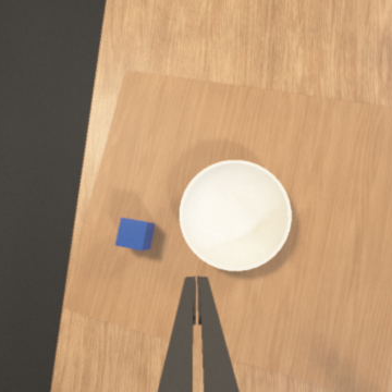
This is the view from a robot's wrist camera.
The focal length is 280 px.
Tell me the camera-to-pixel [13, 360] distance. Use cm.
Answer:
114.2
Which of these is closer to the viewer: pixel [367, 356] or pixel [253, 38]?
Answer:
pixel [367, 356]
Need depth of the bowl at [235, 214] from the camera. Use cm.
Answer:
33.0
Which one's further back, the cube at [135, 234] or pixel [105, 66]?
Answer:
pixel [105, 66]
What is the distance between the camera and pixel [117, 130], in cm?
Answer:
36.9
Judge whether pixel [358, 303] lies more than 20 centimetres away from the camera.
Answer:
Yes
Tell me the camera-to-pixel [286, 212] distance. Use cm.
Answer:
30.4
